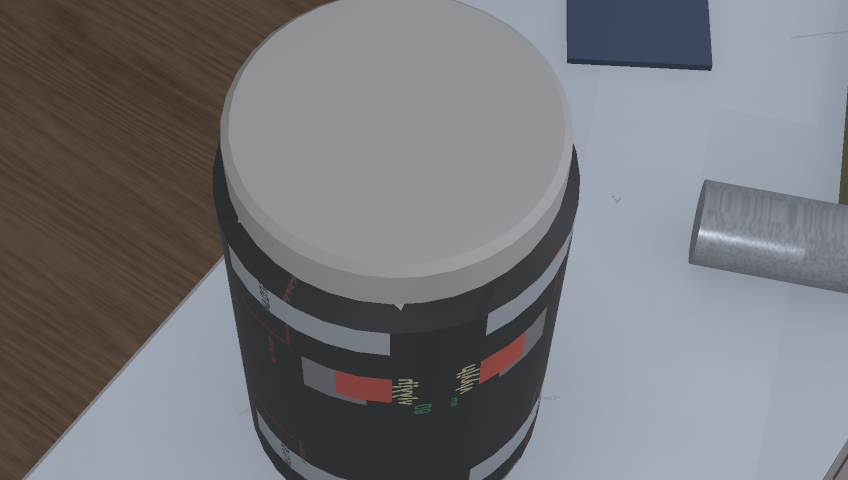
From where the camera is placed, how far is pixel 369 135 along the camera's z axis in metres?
0.330

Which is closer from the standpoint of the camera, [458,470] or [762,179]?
[458,470]

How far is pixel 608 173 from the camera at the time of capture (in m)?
0.493

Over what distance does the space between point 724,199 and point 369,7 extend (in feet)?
0.507

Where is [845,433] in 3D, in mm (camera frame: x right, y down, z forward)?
(124, 57, 445)

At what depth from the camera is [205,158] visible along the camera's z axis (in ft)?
4.449

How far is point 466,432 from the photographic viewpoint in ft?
1.247

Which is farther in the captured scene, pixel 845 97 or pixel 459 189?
pixel 845 97

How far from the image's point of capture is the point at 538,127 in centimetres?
33.3

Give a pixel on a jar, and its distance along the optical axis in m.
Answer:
(395,238), 0.316 m

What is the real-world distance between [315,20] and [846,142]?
0.690 ft

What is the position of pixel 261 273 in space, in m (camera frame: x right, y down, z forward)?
(-0.036, 0.007, 0.333)

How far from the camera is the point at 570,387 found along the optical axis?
1.482 ft

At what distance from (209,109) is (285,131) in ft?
3.517

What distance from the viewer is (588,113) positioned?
1.660 ft

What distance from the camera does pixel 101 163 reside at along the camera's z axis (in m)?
1.351

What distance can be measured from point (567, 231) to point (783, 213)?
13.6cm
